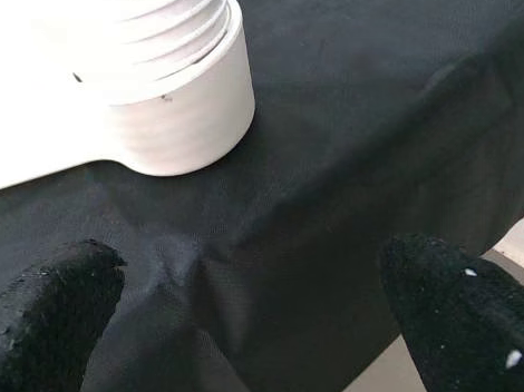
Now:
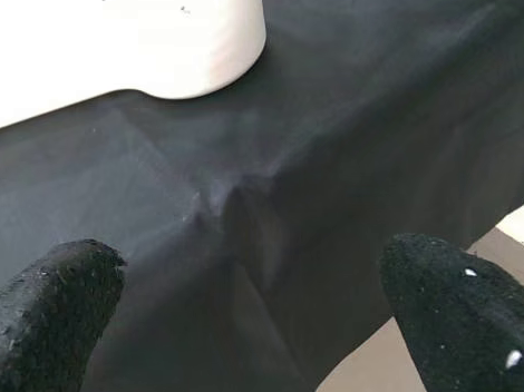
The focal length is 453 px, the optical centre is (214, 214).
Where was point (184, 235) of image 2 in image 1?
[149, 306]
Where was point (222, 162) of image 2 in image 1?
[186, 231]
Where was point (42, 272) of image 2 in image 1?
on the gripper
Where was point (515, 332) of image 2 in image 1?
on the gripper
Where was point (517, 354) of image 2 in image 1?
on the gripper
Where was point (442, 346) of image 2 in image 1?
on the gripper
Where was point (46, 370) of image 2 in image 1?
on the gripper
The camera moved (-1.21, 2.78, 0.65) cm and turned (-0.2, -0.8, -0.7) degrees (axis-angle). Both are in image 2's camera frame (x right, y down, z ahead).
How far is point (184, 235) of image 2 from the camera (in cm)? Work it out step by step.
Match in image 1: (149, 306)
Lens distortion: small
Corrected for the turn = (149, 306) rotated by (0.2, 0.8, 0.7) degrees = (154, 303)
Disparity in y = 303 − 235 = 68 px
Pixels from centre = 303 − 214 = 89 px
Depth = (focal length × move down − pixels from centre × move ahead) ÷ disparity = (453 × 2.78 − 89 × 0.65) ÷ 68 = (1259.34 − 57.85) ÷ 68 = 1201.49 ÷ 68 = 17.7 cm
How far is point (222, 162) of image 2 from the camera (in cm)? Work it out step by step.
Match in image 1: (186, 231)
Lens distortion: small
Corrected for the turn = (186, 231) rotated by (0.2, 0.8, 0.7) degrees = (192, 229)
Disparity in y = 229 − 162 = 67 px
Pixels from centre = 229 − 214 = 15 px
Depth = (focal length × move down − pixels from centre × move ahead) ÷ disparity = (453 × 2.78 − 15 × 0.65) ÷ 67 = (1259.34 − 9.75) ÷ 67 = 1249.59 ÷ 67 = 18.7 cm
